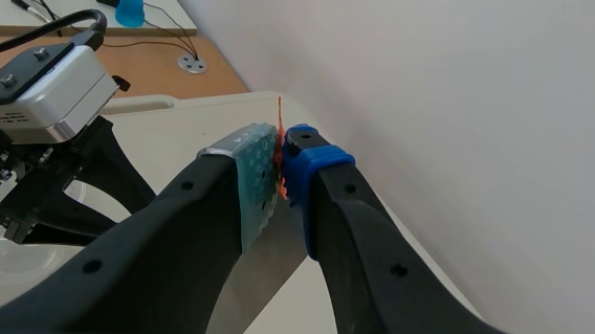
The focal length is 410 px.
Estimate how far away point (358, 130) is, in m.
0.815
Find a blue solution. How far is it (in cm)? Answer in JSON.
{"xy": [129, 13], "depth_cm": 101.7}
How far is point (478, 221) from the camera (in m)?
0.661
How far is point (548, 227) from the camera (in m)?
0.585
